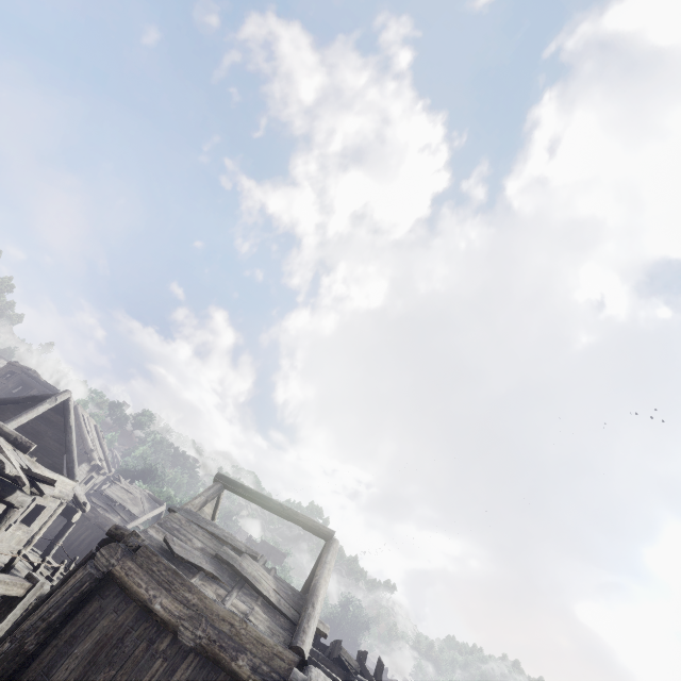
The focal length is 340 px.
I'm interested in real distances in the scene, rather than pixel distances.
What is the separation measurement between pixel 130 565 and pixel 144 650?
163 centimetres

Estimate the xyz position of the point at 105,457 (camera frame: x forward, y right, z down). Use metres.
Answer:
(35.38, -24.38, 12.10)

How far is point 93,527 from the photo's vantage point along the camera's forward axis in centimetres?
2602

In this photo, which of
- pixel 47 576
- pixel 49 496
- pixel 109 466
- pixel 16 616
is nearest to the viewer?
pixel 16 616

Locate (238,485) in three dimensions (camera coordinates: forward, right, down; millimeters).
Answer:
(13125, -3917, 5599)

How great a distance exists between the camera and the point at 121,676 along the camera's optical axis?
6.62m

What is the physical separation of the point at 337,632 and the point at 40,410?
5075 cm

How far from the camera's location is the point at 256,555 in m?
9.77

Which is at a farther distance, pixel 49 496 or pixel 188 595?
pixel 49 496

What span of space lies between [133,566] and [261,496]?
5602 millimetres

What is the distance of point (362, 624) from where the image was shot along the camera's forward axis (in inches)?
2338

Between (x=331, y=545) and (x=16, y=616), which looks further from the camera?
(x=331, y=545)

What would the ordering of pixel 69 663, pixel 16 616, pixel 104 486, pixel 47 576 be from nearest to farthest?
pixel 16 616, pixel 69 663, pixel 47 576, pixel 104 486

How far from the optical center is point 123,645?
6.85m

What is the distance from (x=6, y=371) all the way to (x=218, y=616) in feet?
125

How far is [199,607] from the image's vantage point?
745cm

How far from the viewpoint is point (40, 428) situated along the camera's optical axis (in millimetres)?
17781

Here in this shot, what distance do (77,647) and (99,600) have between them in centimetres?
75

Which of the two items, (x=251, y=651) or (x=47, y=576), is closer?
(x=251, y=651)

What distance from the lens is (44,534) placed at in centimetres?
2508

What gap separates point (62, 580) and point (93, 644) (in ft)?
19.1

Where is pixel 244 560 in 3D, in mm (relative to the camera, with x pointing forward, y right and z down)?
(9234, -2612, 5959)

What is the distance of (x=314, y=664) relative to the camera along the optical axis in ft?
29.3
